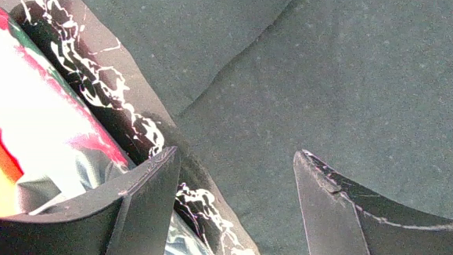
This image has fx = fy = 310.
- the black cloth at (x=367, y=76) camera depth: 19.3 centimeters
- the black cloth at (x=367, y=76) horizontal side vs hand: right
